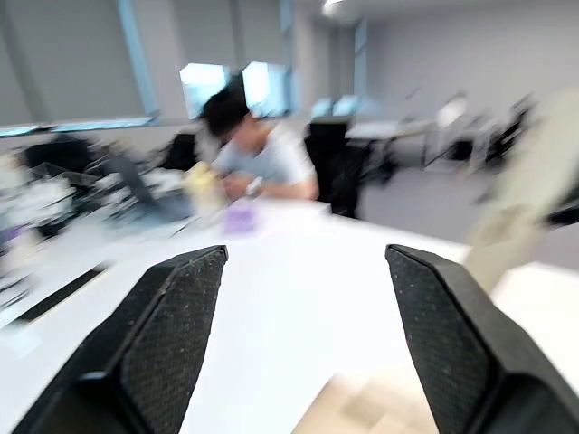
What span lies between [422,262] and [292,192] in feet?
3.091

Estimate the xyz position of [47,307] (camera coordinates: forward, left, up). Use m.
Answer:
(0.535, 0.490, -0.145)

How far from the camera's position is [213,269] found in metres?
0.092

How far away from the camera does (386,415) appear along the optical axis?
29.7 cm

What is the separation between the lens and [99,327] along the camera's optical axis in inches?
2.17

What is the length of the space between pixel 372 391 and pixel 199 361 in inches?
12.08

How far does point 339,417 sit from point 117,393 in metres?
0.317

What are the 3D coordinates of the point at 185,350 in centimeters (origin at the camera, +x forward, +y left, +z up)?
(7.0, 2.9, -3.0)

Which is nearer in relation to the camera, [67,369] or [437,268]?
[67,369]

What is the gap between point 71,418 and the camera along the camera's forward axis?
45 mm

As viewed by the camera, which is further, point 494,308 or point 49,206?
point 49,206

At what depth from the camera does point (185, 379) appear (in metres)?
0.069

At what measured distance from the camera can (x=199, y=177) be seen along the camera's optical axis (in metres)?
0.770

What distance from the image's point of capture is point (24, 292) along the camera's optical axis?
0.583 metres

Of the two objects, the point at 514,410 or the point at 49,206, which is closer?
the point at 514,410

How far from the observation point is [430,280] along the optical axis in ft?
0.229

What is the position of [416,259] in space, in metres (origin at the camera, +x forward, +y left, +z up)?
(0.078, -0.034, -0.007)

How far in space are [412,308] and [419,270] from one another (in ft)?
0.041

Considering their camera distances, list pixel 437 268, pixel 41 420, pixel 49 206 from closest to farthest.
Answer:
pixel 41 420 < pixel 437 268 < pixel 49 206

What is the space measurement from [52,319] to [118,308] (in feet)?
2.059

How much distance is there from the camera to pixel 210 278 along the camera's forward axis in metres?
0.089

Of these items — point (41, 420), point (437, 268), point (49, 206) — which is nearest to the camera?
point (41, 420)

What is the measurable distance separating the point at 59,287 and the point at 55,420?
73.0 cm
